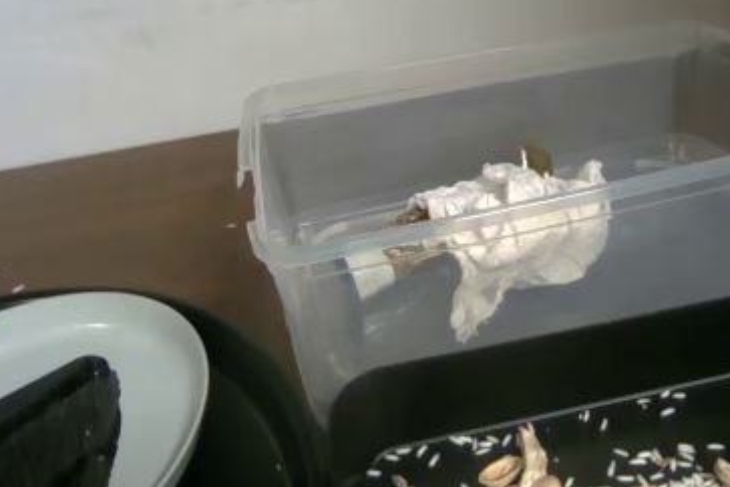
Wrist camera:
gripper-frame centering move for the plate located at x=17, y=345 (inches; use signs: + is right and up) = (-8.8, -6.7)
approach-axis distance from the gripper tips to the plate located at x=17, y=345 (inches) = 8.1
